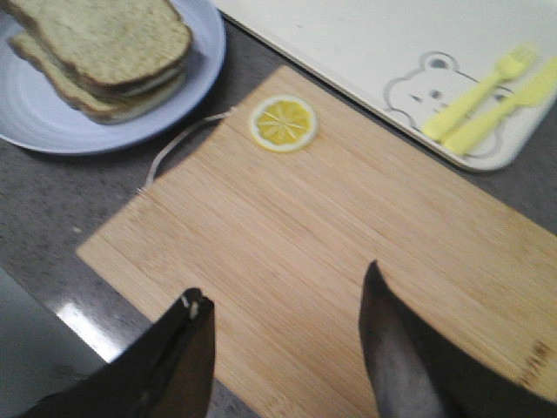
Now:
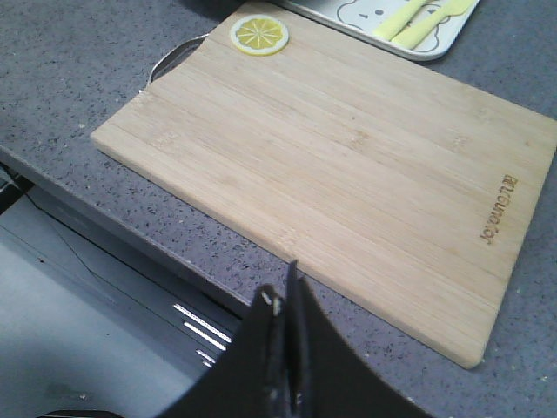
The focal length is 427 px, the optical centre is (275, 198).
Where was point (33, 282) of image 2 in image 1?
hidden
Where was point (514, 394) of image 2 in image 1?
out of view
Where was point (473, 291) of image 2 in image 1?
out of view
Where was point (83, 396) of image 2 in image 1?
hidden
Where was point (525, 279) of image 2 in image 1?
out of view
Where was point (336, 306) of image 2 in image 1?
out of view
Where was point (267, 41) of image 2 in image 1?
[291, 134]
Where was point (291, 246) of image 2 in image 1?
out of view
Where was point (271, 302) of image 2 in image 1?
on the gripper
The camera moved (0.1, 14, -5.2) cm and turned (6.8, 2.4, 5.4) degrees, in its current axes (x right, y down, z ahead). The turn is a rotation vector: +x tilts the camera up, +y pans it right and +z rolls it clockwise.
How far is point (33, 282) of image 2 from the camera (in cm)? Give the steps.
Match in image 1: hidden, so can't triangulate
Estimated depth ≈ 114.3 cm
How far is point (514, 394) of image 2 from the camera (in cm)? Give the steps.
Match in image 1: out of view, so can't triangulate
Estimated depth ≈ 27.5 cm
